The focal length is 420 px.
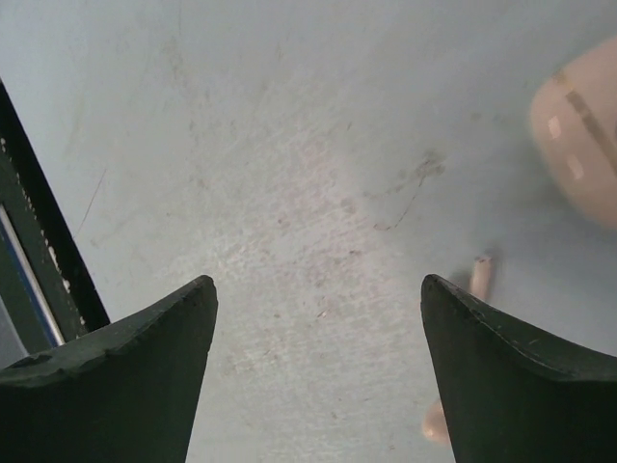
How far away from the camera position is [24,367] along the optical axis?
0.240ft

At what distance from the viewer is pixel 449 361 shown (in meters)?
0.115

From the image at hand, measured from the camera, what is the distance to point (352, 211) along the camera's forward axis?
0.608 feet

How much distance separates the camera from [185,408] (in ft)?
0.381

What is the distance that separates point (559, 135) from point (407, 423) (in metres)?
0.146

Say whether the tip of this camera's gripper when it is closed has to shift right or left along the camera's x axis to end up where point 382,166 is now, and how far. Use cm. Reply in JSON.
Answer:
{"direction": "right", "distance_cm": 2.8}

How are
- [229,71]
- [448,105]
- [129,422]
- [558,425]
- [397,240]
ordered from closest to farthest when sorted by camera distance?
1. [558,425]
2. [129,422]
3. [448,105]
4. [397,240]
5. [229,71]

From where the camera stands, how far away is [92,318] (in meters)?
0.332

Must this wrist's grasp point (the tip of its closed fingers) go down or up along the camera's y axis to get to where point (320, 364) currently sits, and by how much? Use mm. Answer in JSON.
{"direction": "down", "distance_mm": 51}

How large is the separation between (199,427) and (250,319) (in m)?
0.111

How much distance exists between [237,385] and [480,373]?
0.194 metres

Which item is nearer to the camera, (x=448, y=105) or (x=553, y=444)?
(x=553, y=444)

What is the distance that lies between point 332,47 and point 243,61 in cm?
4.7

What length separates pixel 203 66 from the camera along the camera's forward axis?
209 mm

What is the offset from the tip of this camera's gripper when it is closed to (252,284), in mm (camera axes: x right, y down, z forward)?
(-34, 11, 79)

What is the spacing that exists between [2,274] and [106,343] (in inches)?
15.14

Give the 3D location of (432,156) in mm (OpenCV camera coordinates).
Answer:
(48, -29, 161)

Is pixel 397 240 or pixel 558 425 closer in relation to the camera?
pixel 558 425

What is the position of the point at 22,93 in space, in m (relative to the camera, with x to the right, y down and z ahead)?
(-0.208, -0.101, 0.304)

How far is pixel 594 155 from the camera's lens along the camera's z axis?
114 mm

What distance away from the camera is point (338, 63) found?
172mm

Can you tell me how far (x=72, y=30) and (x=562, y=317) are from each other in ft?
1.000

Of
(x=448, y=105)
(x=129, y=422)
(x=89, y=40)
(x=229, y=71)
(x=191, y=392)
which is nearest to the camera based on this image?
(x=129, y=422)

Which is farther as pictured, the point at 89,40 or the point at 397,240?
the point at 89,40

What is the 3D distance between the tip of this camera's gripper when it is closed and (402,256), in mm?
47

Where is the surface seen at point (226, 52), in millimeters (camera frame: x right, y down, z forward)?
(-40, -86, 200)

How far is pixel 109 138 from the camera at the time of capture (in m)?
0.263
